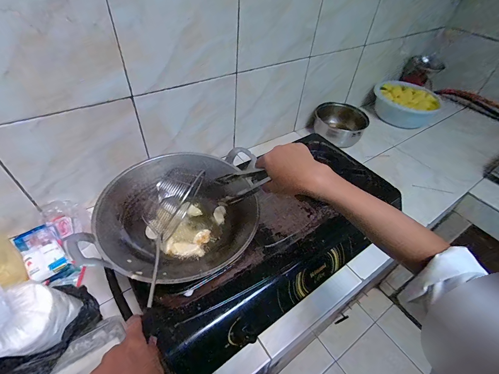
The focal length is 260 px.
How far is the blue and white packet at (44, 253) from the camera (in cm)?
61.9
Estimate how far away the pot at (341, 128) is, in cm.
107.5
